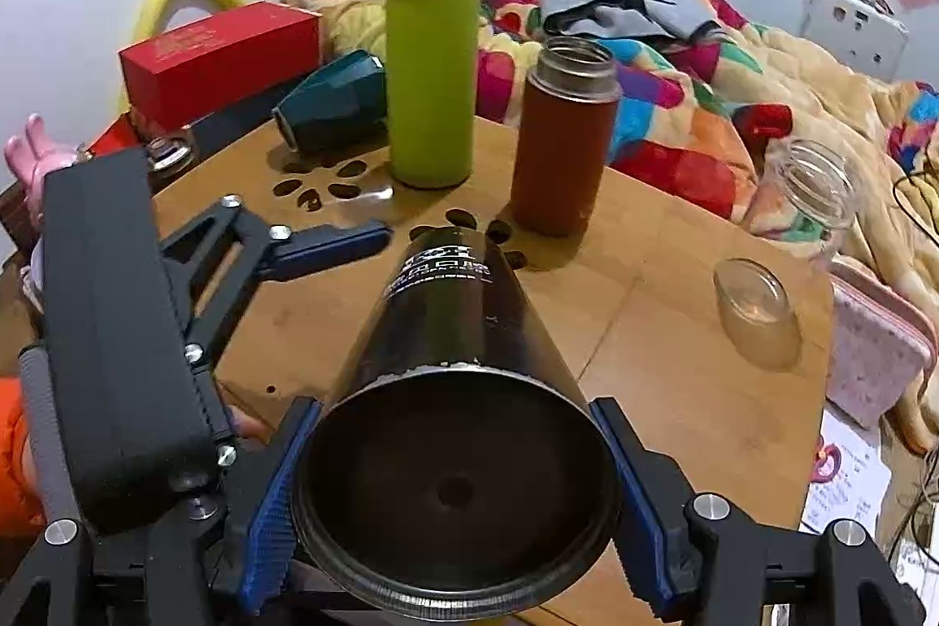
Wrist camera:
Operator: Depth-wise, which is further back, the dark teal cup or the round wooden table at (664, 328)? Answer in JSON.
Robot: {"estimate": "dark teal cup"}
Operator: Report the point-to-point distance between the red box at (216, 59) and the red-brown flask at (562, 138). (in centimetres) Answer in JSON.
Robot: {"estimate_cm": 51.1}
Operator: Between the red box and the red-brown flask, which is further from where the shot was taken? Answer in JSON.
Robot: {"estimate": "red box"}
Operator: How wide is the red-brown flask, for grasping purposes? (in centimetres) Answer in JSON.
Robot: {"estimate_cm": 5.8}
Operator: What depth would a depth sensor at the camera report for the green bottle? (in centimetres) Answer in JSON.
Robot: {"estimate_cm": 30.5}
